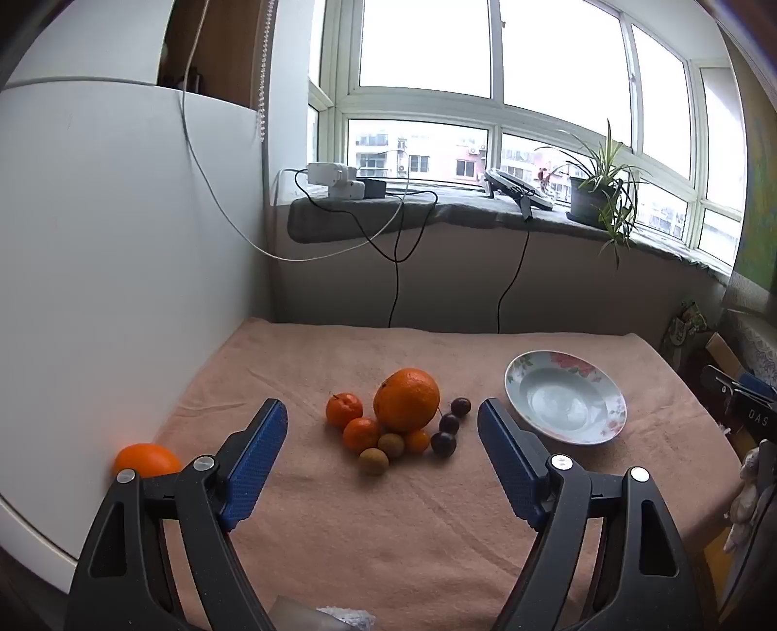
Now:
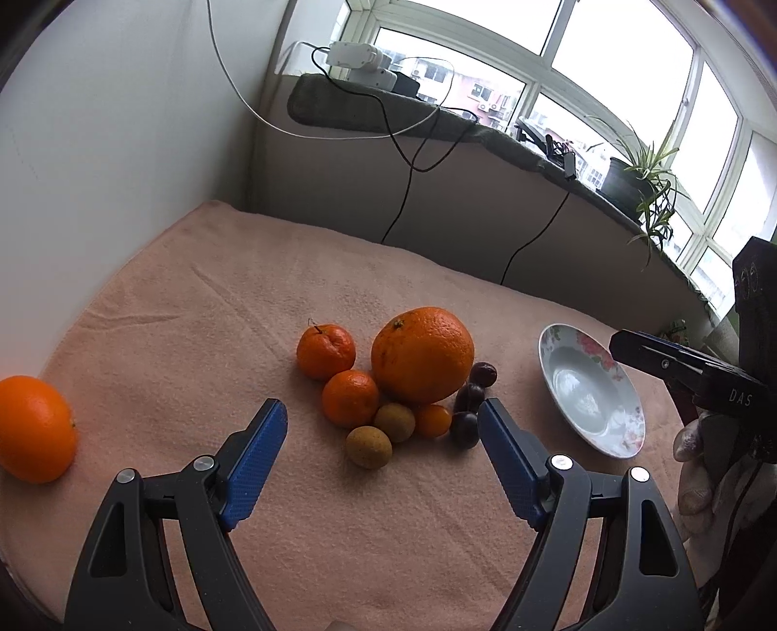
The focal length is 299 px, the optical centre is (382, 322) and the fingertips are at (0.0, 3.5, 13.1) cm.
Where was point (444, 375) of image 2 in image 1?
[415, 411]
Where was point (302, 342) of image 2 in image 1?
[327, 407]
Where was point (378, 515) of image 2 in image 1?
[383, 502]
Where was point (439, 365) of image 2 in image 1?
[410, 405]
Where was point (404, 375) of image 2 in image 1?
[390, 415]
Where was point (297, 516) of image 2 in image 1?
[332, 506]
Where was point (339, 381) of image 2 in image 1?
[351, 424]
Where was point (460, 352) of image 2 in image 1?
[423, 393]
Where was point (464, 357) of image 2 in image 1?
[427, 396]
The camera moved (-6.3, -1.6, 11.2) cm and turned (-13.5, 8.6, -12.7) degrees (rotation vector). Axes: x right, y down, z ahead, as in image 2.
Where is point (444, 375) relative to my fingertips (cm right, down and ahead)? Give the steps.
Same point in image 1: (415, 411)
Lens distortion: small
Corrected for the turn = (415, 411) rotated by (13.5, -8.6, 12.7) degrees = (358, 338)
Parallax in x = 358 - 444 = -86 px
Pixels from centre = 358 - 382 = -24 px
Depth = (focal length · move right - pixels from centre · move ahead) / parallax = (299 · (-6.3) - (-24) · 11.2) / (-86) = (-1883.7 - (-268.8)) / (-86) = -1614.9 / (-86) = 18.8 cm
Right of the camera = (x - centre x) · depth / focal length = (444 - 382) · 18.8 / 299 = 3.9 cm
Down from the camera = (y - centre y) · depth / focal length = (375 - 322) · 18.8 / 299 = 3.3 cm
Offset = (right, down, depth) - fingertips = (3.9, 3.3, 18.8) - (0.0, 3.5, 13.1) = (3.9, -0.2, 5.7) cm
Between the fingers? no
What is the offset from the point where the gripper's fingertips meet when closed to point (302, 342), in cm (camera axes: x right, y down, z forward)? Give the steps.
Same point in image 1: (327, 407)
Lens distortion: too large to triangulate
Depth ≈ 19.9 cm
Right of the camera ≈ -5.5 cm
Down from the camera ≈ 1.4 cm
Offset = (right, down, depth) - fingertips = (-5.5, 1.4, 19.9) - (0.0, 3.5, 13.1) = (-5.5, -2.1, 6.8) cm
Between the fingers? no
